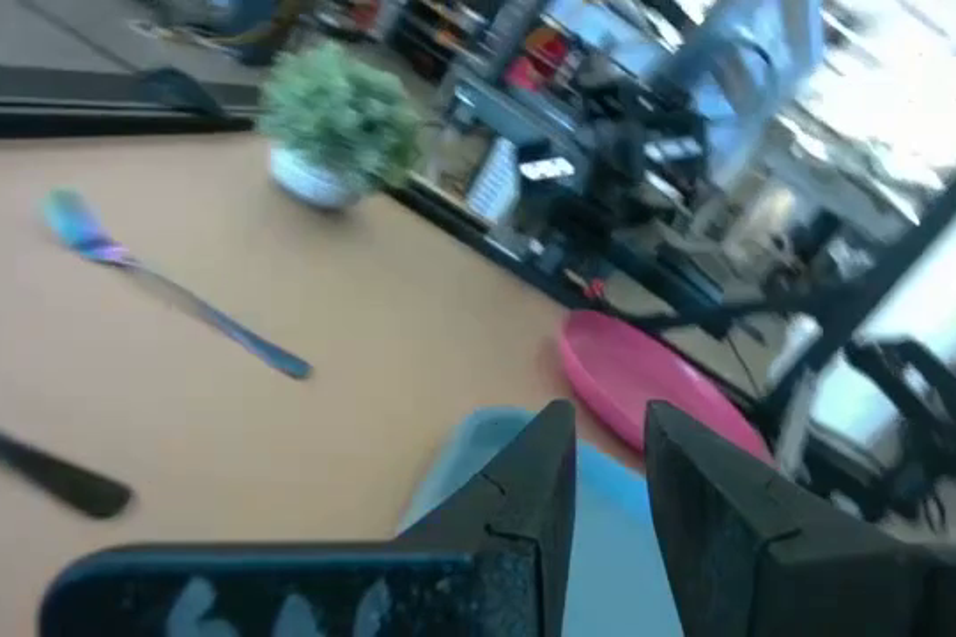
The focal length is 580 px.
Moving straight along its axis, the tool tip reaches the level of the spoon at 71,222 after 24.3 centimetres.
Horizontally, the spoon at 71,222 is offset from the gripper to the left.
